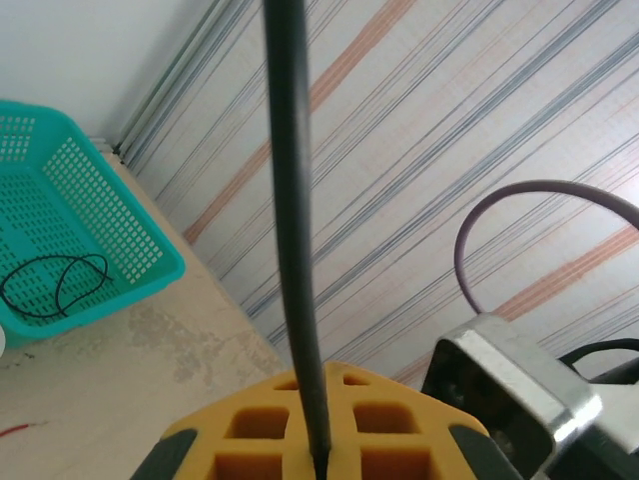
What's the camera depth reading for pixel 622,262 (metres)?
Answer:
0.616 m
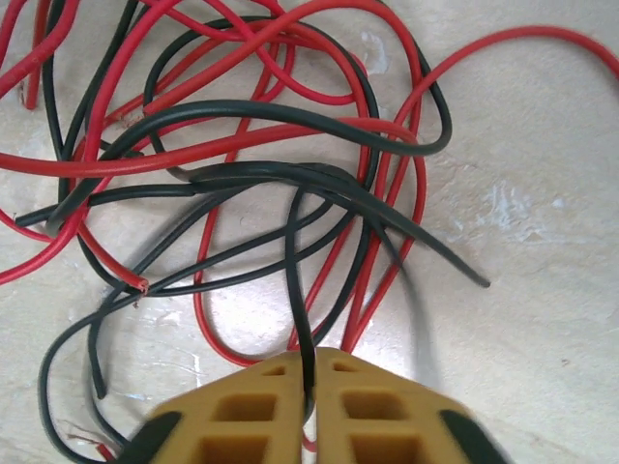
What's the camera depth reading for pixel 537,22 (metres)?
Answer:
0.126 m
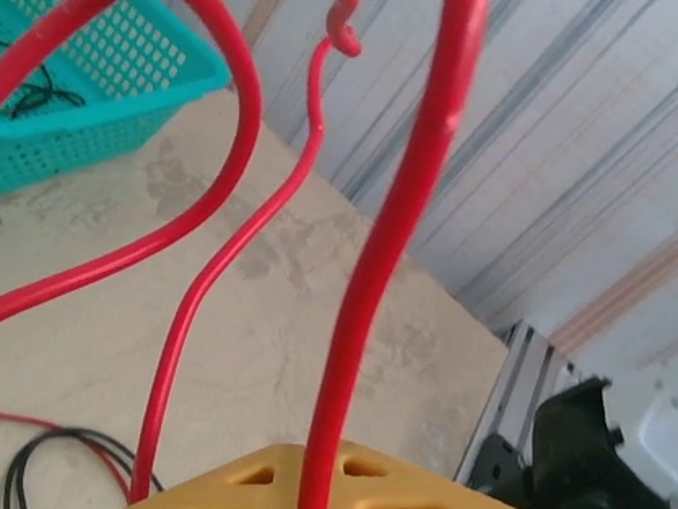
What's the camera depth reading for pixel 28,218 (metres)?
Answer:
0.443 m
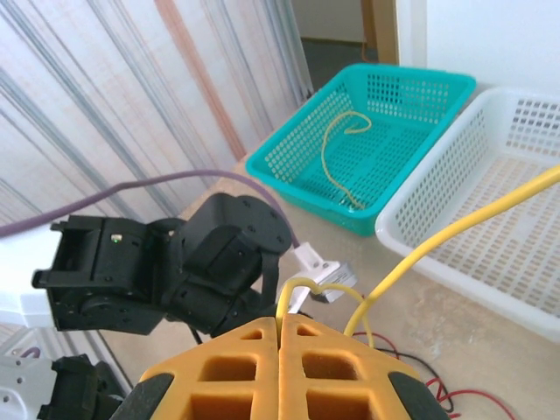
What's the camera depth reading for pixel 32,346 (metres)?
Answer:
0.622 m
